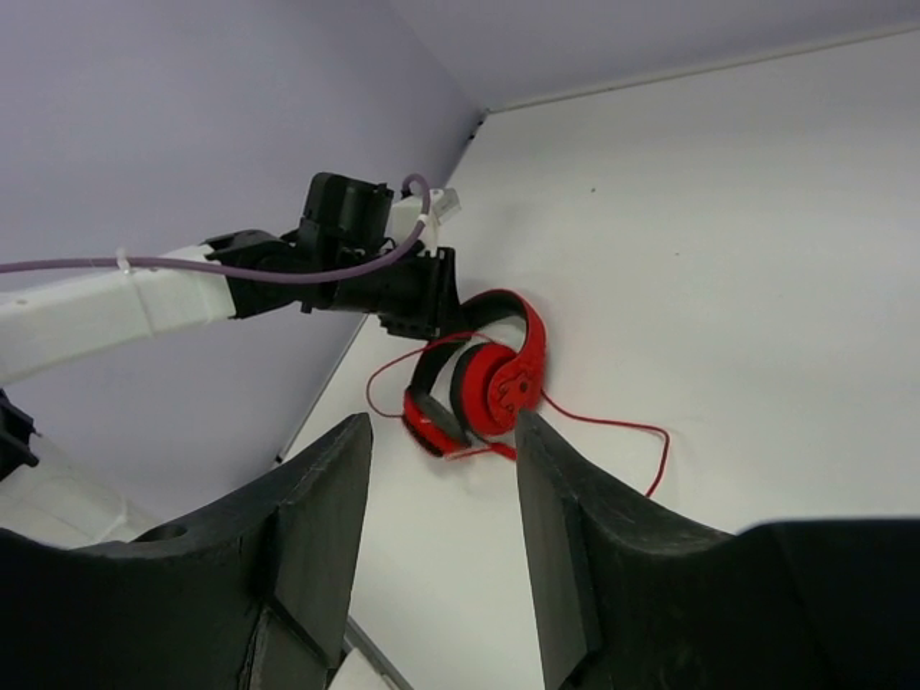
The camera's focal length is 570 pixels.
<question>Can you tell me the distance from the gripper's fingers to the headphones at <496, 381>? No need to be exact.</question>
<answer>Approximately 35 centimeters.</answer>
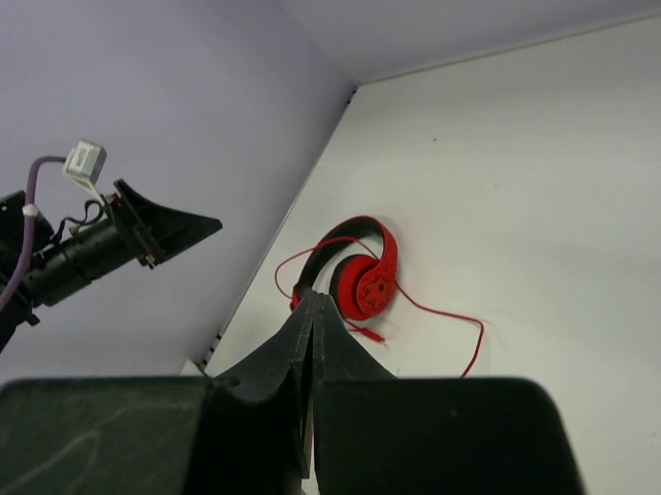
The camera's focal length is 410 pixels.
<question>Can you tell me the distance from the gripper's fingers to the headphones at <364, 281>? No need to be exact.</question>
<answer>Approximately 36 centimeters.</answer>
